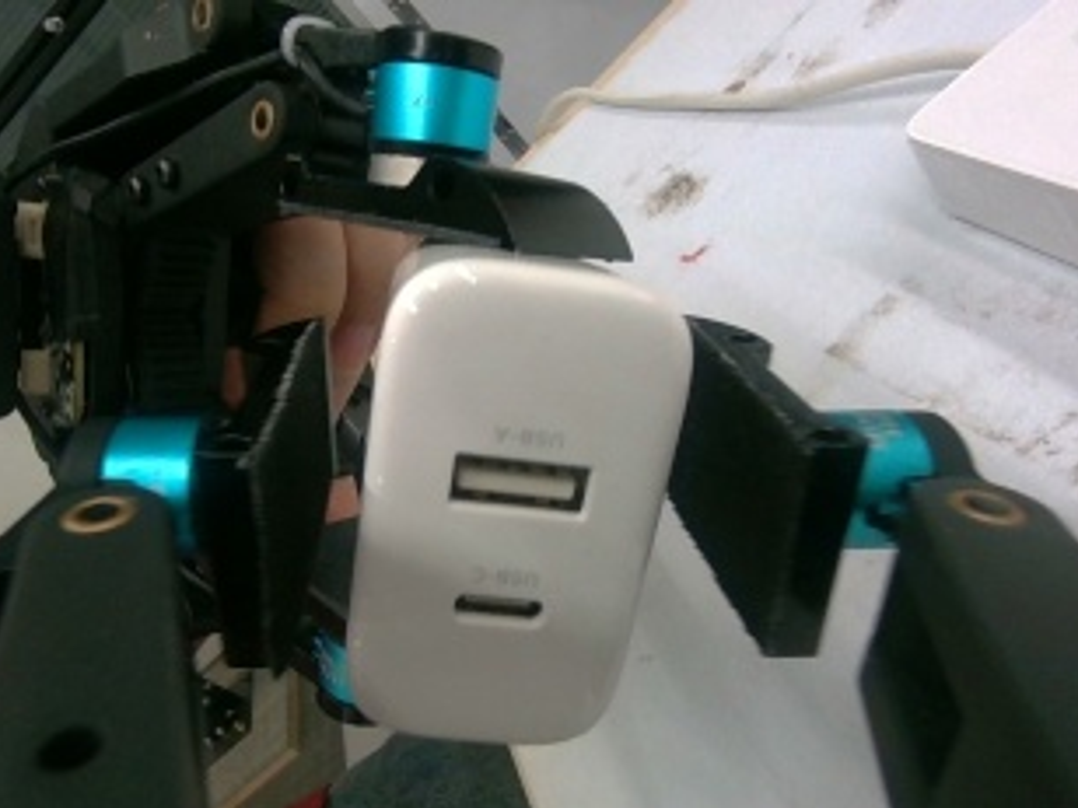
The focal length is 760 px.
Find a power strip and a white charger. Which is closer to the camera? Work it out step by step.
Power strip: at (1048, 134), depth ≈ 17.3 cm
White charger: at (533, 383), depth ≈ 8.5 cm
Compare the depths: 8.5 < 17.3
Closer: white charger
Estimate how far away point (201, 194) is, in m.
0.121
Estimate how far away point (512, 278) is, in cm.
8.2
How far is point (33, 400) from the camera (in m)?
0.156
